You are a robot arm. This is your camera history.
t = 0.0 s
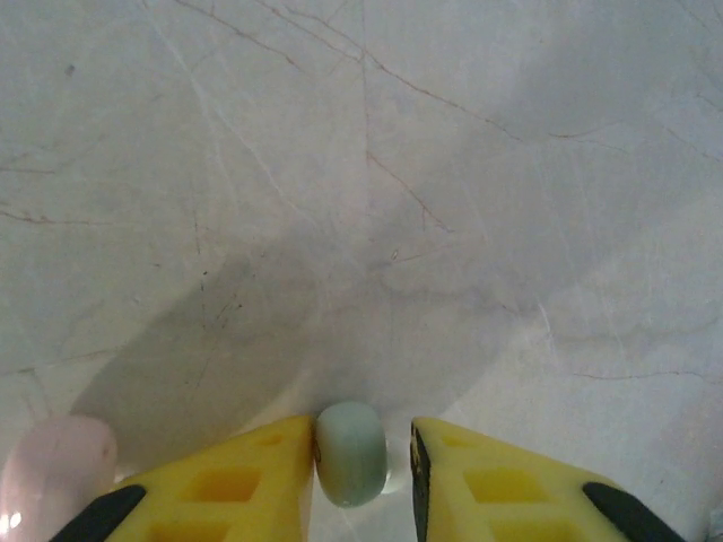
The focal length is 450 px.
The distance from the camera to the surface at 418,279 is 98 mm.
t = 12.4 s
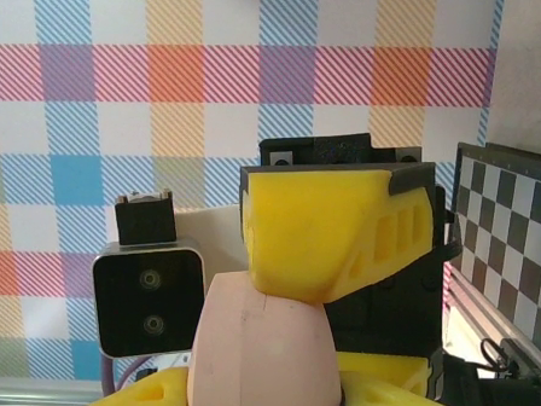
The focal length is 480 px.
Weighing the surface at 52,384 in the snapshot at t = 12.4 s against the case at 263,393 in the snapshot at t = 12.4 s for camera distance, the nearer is the case at 263,393 in the snapshot at t = 12.4 s.
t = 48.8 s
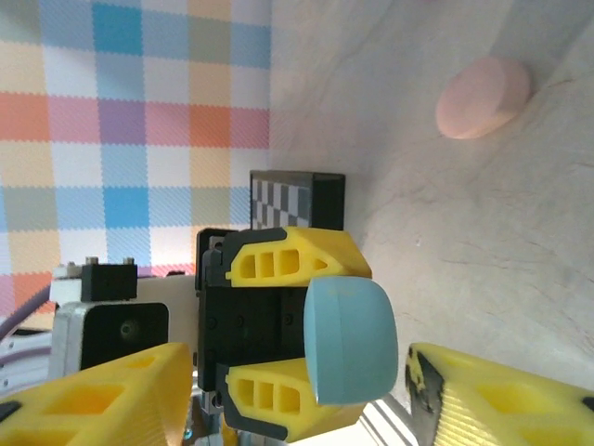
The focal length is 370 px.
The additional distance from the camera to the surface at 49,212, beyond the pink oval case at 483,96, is 506 mm.
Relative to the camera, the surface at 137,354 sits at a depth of 82 mm.
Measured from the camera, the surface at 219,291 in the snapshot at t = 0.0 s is 79 mm away.
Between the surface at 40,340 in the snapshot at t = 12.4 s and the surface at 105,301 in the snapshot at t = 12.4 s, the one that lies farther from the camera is the surface at 40,340 in the snapshot at t = 12.4 s.
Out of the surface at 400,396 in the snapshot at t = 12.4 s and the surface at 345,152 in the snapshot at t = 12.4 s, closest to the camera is the surface at 400,396 in the snapshot at t = 12.4 s.
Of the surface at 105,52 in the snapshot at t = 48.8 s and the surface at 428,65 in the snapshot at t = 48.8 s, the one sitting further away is the surface at 105,52 in the snapshot at t = 48.8 s.
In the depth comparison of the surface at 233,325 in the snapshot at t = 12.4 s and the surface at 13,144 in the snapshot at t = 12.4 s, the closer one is the surface at 233,325 in the snapshot at t = 12.4 s.
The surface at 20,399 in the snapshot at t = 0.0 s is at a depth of 69 mm.
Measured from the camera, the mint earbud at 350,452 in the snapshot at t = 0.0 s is 83 mm away.
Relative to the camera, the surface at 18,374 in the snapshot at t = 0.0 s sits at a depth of 68 mm.
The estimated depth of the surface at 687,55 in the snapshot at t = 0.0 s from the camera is 122 mm.
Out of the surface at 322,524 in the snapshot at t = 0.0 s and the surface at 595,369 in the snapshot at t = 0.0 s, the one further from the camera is the surface at 595,369 in the snapshot at t = 0.0 s.
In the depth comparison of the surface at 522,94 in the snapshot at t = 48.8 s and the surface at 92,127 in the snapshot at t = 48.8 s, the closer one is the surface at 522,94 in the snapshot at t = 48.8 s.
